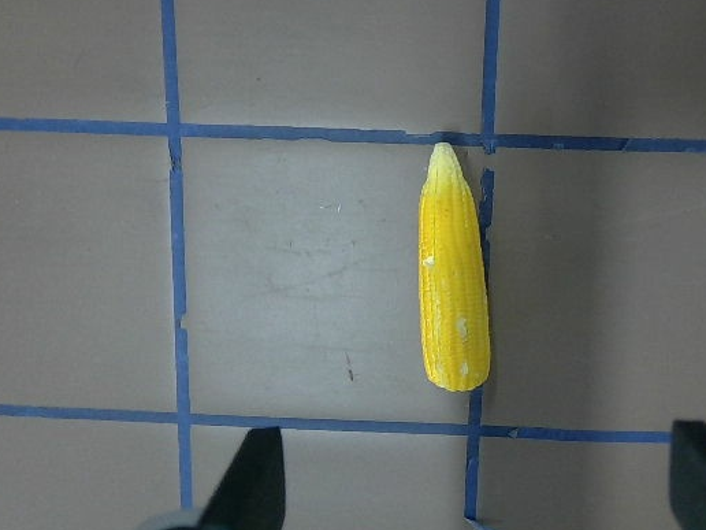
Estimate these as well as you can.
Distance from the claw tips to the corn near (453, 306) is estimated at 291 millimeters.
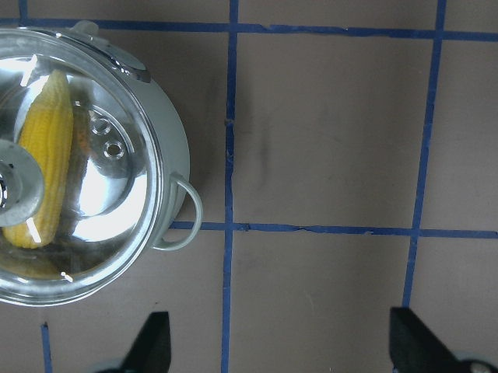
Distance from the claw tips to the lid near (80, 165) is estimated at 320 millimeters.
